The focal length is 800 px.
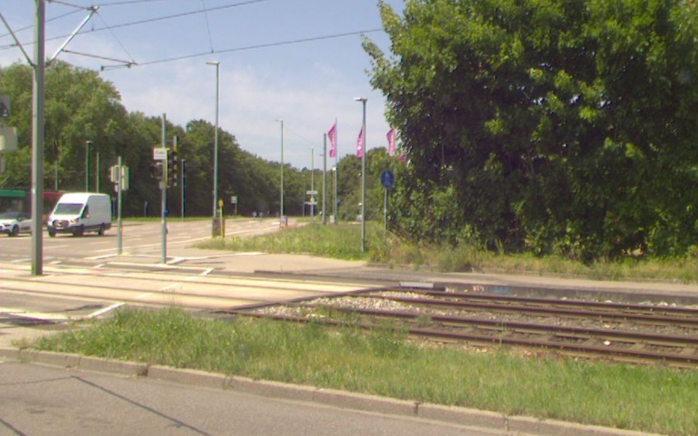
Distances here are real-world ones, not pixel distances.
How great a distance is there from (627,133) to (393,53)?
8.33 m

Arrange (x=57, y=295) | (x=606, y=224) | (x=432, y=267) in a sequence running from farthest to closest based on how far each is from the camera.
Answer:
(x=432, y=267)
(x=606, y=224)
(x=57, y=295)

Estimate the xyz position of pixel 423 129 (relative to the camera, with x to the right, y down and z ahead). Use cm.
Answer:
(251, -280, 2644)

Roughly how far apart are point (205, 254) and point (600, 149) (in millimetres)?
14710

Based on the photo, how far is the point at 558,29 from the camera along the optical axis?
23.0 meters

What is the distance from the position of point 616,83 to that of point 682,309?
28.4 ft

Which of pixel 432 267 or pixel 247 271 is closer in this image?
pixel 247 271

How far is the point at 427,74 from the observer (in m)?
24.2

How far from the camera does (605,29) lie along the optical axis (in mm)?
20664

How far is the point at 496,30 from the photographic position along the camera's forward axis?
76.4 feet

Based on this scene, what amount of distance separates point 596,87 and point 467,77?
12.3 ft

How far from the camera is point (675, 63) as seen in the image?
67.0ft

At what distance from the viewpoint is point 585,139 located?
75.5 ft

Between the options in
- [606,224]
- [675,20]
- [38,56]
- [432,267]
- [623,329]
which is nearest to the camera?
[623,329]

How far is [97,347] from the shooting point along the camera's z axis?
339 inches

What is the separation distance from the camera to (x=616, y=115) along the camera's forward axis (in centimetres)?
2190

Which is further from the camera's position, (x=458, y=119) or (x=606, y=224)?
(x=458, y=119)

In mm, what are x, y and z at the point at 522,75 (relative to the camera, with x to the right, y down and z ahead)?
(5082, -3978, 23145)

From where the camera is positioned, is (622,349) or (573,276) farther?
(573,276)

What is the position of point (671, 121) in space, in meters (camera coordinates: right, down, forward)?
(8.89, -2.55, 21.71)

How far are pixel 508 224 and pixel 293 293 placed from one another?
10.6 m

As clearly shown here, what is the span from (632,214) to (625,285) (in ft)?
12.2

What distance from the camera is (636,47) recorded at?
20.9 meters
